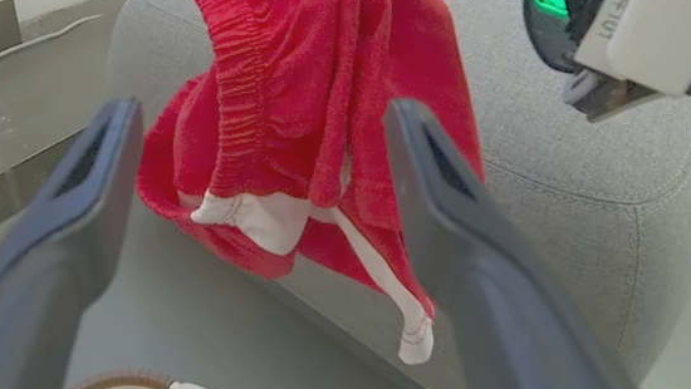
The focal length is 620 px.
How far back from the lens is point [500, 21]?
Roughly 52.3 cm.
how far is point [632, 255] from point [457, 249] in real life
Roughly 38.6 cm.
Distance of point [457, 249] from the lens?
Roughly 8.5 cm.
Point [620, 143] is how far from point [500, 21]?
Roughly 14.4 cm.
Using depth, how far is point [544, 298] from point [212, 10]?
Roughly 16.2 cm.
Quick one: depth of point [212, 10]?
Roughly 20.3 cm.
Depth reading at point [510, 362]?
Roughly 7.1 cm.
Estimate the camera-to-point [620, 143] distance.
Roughly 44.6 cm.
